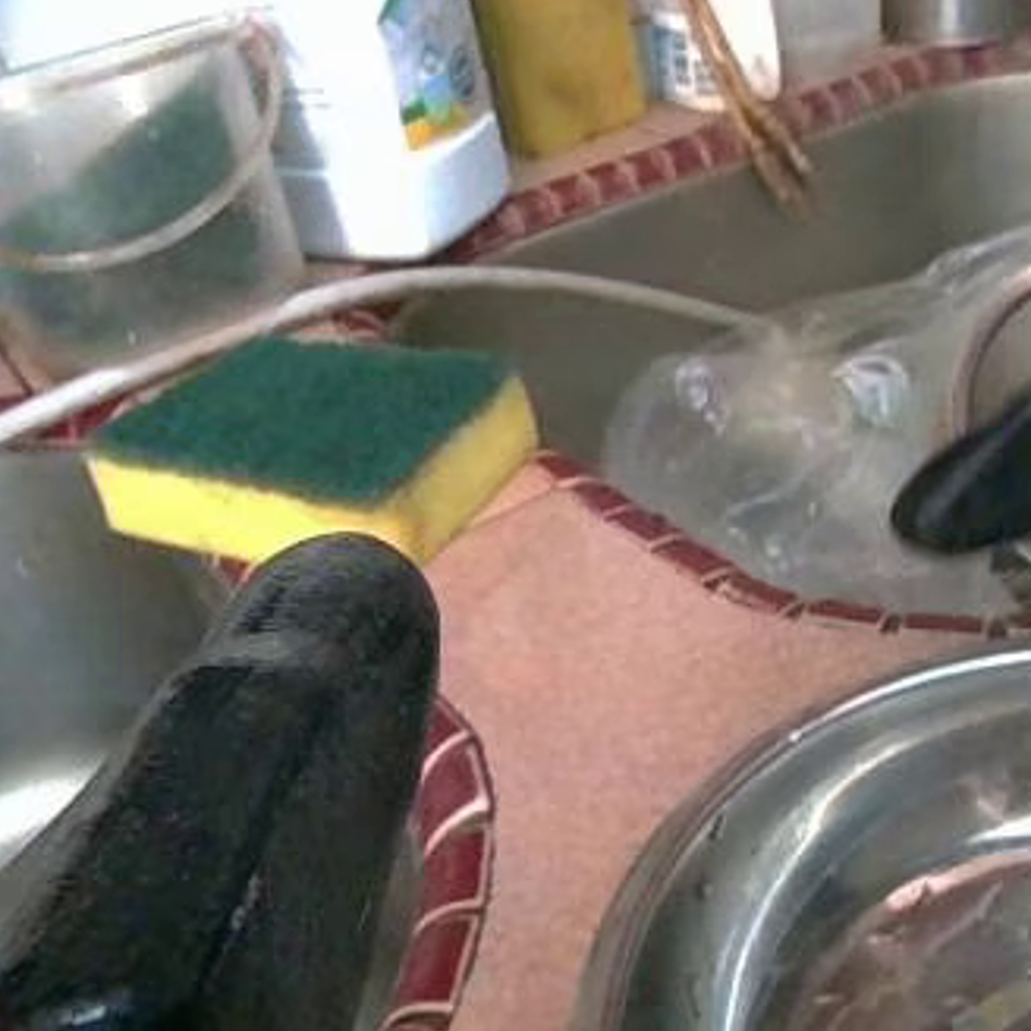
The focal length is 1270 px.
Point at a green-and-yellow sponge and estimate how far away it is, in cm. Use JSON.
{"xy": [290, 441], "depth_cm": 31.2}
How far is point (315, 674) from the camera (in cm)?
8.0
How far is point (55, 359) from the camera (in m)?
0.40
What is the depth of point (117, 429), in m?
0.33
